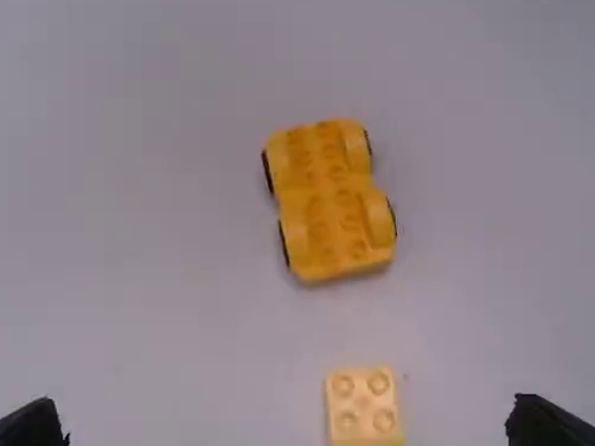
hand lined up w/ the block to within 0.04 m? no
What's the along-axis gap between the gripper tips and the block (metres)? 0.083 m
